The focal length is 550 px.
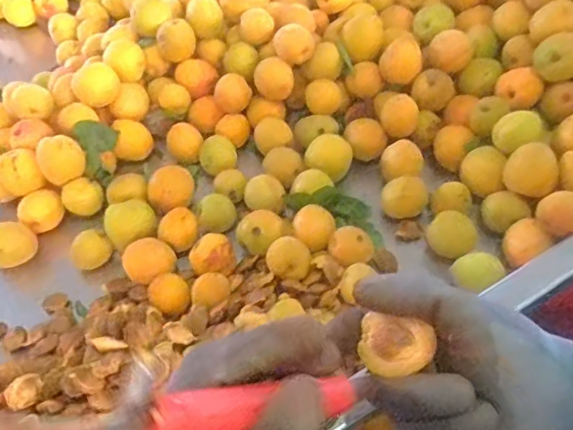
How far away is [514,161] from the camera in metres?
0.475

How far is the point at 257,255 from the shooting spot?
1.584 feet

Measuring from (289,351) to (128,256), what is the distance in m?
0.291

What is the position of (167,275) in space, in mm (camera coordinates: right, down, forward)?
(-101, 51, 463)

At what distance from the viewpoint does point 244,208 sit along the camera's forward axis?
0.528 meters

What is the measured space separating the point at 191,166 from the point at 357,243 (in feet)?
0.673

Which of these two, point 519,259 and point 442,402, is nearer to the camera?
point 442,402

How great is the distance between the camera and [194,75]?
606mm

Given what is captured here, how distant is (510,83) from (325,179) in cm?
20.3

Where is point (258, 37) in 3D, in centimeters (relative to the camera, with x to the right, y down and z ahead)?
(-3.0, -19.1, 59.0)

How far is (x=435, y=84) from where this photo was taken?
0.545 meters

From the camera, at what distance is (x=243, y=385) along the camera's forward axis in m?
0.207

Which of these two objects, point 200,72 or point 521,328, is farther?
point 200,72

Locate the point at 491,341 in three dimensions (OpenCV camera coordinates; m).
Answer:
(0.097, 0.060, 0.259)

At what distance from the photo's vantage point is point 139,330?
0.420 m

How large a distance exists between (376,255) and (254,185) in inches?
5.14

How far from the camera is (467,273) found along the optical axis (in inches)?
17.24

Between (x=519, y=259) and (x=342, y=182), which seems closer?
(x=519, y=259)

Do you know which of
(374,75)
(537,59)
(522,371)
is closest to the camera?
(522,371)

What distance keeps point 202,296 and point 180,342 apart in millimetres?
44

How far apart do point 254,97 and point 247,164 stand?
7.3cm

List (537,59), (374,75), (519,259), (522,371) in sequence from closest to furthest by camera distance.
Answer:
(522,371) → (519,259) → (537,59) → (374,75)

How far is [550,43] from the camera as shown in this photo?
502mm
